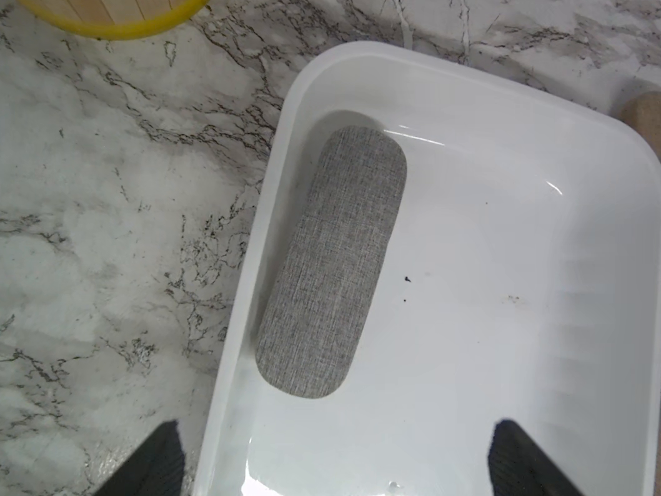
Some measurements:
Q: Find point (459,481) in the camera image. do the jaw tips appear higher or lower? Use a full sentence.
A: In the camera image, the jaw tips appear higher than point (459,481).
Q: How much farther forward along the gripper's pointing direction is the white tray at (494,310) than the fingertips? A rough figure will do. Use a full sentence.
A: Projected onto the approach axis, the distance from the fingertips to the white tray at (494,310) comes to 0.17 metres.
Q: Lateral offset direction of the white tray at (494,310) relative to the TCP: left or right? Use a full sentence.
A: In the photo, the white tray at (494,310) is found to the right of the gripper.
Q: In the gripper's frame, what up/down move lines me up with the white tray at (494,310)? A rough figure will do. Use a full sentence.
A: The TCP, moving up or down in the gripper frame to center on the white tray at (494,310), needs to go 0.11 metres down.
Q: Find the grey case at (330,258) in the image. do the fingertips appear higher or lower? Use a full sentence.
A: The fingertips are lower in the image.
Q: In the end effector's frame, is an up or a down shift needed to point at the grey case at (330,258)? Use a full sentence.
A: To aim directly at the grey case at (330,258), the end effector must shift, in its own frame, down.
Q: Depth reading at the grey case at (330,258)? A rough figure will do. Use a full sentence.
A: In camera coordinates, the grey case at (330,258) has a depth of 0.25 metres.
